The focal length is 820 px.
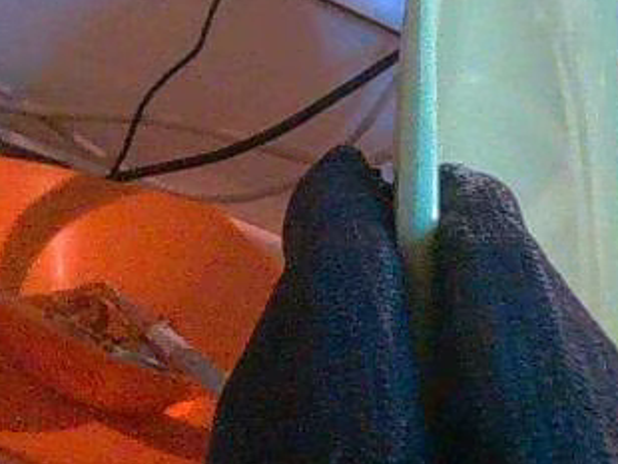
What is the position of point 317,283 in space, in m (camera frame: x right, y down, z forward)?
(0.001, 0.004, 0.072)

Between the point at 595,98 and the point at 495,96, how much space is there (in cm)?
4.5

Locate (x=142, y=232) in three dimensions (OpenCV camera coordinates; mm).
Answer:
(-89, 0, 433)

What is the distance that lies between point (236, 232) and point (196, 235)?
0.072 ft

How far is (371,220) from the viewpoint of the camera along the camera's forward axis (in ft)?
0.262

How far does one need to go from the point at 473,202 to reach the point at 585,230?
0.458 ft

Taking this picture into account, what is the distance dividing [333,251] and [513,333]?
0.018 m

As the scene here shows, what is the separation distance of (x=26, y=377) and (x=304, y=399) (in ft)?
0.957

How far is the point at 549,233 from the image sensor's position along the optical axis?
198 mm

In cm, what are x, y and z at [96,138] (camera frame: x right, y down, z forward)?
(-13.5, -6.0, 51.0)

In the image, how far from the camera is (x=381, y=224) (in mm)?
80

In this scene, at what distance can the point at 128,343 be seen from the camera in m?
0.307

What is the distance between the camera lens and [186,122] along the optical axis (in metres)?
0.514

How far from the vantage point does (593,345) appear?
2.70 inches

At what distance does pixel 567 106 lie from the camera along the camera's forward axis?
0.661 ft

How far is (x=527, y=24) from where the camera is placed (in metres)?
0.187

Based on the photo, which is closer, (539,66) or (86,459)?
(539,66)

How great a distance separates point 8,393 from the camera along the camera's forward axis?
0.318 meters

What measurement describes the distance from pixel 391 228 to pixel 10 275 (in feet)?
1.081
